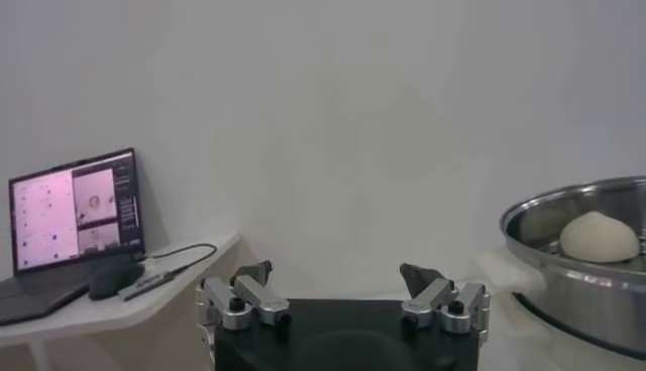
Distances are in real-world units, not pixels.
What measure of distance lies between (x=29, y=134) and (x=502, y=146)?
112.9cm

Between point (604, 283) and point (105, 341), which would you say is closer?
point (604, 283)

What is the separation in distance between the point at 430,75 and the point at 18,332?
81.6 centimetres

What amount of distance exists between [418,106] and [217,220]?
523mm

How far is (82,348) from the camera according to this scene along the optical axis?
0.922m

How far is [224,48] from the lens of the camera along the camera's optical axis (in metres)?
0.732

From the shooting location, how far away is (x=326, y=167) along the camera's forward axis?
73.3cm

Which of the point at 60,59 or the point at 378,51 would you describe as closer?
the point at 378,51

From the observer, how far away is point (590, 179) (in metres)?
0.640

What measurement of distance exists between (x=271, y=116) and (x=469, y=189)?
0.454 m

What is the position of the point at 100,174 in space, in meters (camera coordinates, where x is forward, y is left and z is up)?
(0.789, 0.537, 0.029)

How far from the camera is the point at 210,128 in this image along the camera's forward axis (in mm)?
763

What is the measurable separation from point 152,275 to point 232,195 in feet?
0.847

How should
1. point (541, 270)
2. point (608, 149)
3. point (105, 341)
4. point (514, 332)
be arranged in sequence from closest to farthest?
1. point (541, 270)
2. point (514, 332)
3. point (608, 149)
4. point (105, 341)

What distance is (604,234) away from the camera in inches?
15.84

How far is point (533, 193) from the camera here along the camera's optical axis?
0.671m

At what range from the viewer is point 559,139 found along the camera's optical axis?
2.115 feet

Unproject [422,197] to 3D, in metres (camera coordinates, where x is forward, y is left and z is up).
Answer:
(0.709, -0.209, -0.022)

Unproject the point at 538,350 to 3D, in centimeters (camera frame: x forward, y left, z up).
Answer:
(35.9, -23.4, -17.8)

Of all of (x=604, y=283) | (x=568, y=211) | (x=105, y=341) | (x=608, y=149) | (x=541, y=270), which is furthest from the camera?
(x=105, y=341)

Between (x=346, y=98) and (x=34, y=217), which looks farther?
(x=34, y=217)

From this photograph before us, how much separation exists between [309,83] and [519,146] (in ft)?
1.476

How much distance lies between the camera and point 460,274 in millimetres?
719
